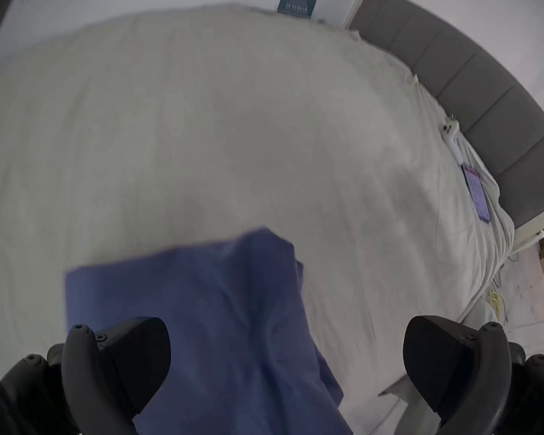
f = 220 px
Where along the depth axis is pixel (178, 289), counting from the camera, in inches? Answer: 6.9 inches.
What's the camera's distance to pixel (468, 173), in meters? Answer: 0.405 meters.
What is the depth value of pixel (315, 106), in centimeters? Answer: 33.3 centimeters.
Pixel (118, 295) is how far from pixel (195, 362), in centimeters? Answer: 8.6 centimeters.
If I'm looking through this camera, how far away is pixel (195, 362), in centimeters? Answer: 15.4 centimeters.
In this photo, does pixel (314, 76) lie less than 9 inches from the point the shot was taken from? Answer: Nope.
